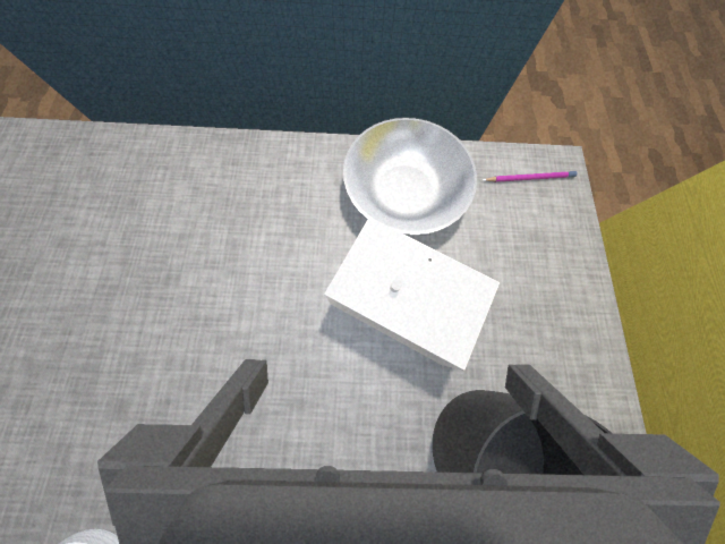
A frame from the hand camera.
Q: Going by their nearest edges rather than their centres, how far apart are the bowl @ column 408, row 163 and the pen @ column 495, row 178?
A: around 38 mm
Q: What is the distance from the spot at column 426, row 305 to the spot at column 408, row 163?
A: around 209 mm
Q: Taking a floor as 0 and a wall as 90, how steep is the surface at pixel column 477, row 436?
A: around 90°
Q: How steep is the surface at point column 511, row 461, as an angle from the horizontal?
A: around 0°
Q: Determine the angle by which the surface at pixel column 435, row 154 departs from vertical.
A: around 51°
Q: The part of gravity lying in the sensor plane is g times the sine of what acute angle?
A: around 16°
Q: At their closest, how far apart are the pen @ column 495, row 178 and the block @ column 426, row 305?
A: around 150 mm
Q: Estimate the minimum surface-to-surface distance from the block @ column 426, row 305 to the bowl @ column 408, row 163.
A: around 9 mm
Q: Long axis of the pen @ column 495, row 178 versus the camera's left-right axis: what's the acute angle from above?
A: around 5°
